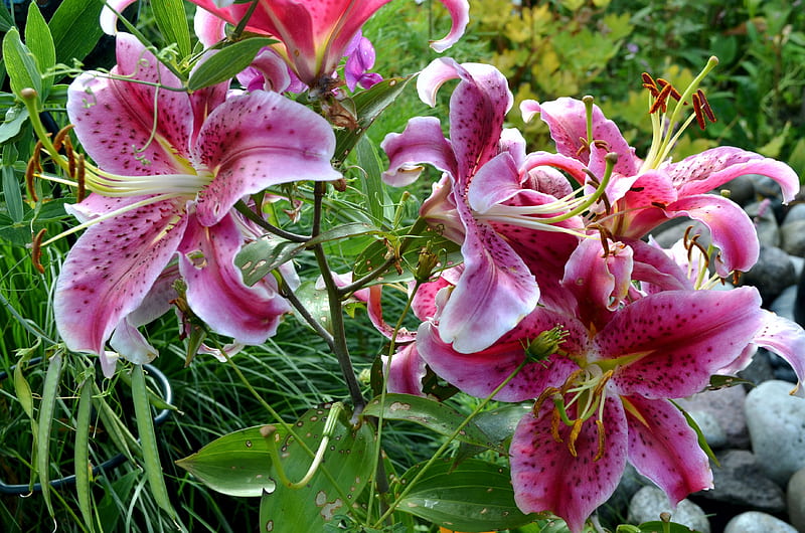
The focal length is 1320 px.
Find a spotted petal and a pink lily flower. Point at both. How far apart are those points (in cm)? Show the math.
Spotted petal: at (678, 340), depth ≈ 76.2 cm
Pink lily flower: at (175, 199), depth ≈ 73.5 cm
Offset across the image ≈ 29.6 cm
Depth offset = 76.2 - 73.5 = 2.7 cm
Total distance = √(offset across the image² + depth offset²) = √(29.6² + 2.7²) = 29.7 cm
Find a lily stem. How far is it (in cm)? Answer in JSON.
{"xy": [335, 308], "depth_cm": 79.4}
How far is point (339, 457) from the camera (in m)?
0.79
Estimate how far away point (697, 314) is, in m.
0.75
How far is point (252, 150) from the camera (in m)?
0.68
